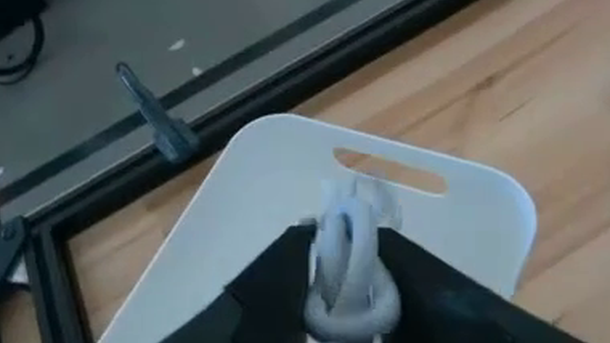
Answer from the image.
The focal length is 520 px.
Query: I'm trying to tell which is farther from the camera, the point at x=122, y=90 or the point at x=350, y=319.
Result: the point at x=122, y=90
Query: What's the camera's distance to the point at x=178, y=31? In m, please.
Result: approx. 1.830 m
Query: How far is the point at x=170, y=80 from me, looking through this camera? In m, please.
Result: approx. 1.687 m
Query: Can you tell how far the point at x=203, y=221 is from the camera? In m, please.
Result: approx. 0.243 m
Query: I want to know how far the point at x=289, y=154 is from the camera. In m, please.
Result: approx. 0.263 m
